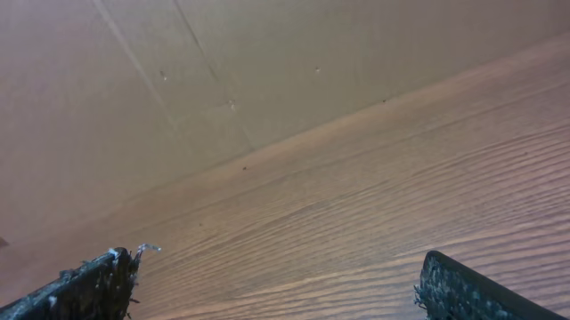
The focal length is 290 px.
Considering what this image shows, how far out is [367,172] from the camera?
1.354 feet

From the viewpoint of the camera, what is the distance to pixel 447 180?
1.104 ft

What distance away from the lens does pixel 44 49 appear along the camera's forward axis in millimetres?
578

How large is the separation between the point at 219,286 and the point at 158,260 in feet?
0.512

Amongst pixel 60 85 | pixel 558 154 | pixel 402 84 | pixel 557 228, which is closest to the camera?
pixel 557 228

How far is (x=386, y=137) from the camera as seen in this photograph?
18.43 inches

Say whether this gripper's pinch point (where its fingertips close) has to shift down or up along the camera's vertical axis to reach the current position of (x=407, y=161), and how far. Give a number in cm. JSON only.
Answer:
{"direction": "up", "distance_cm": 3.1}

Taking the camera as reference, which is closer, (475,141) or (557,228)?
(557,228)

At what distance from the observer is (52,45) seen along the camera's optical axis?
1.884 feet

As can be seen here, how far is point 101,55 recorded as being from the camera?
22.83 inches

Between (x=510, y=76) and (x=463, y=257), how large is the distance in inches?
14.59

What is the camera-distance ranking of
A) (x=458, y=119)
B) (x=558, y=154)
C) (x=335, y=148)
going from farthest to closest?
(x=335, y=148)
(x=458, y=119)
(x=558, y=154)

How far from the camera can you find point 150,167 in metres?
0.697

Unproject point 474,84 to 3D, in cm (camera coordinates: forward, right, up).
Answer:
(49.1, 32.9, 12.7)

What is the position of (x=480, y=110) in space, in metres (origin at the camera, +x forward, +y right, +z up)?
(0.420, 0.291, 0.071)

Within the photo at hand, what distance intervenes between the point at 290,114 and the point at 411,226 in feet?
1.226

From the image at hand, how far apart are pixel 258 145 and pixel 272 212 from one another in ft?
0.827

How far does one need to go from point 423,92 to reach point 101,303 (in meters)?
0.588

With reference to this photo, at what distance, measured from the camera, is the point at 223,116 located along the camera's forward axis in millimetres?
627

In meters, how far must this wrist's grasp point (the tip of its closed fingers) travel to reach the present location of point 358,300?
0.203

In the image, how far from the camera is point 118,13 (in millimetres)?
543

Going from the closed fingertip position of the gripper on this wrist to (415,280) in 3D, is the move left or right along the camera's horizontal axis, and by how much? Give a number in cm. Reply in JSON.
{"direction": "right", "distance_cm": 11.8}

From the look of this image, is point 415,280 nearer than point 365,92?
Yes

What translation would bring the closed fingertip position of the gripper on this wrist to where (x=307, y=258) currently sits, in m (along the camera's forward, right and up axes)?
(0.233, 0.029, -0.078)

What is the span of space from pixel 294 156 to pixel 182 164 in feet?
0.975

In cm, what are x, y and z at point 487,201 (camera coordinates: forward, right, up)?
(28.9, 20.7, -4.3)

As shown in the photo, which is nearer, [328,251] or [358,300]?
[358,300]
